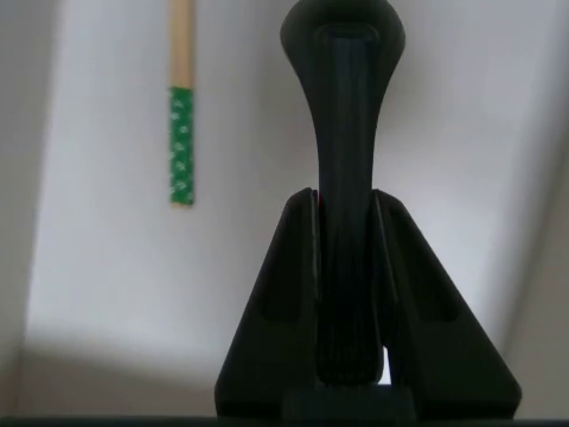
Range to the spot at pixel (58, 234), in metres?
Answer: 0.263 m
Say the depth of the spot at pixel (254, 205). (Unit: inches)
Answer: 9.2 in
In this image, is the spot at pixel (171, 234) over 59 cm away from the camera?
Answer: No
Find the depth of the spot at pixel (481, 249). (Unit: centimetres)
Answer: 21.4 cm
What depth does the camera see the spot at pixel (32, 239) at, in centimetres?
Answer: 26.6 cm
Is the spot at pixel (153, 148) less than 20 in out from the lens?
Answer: Yes
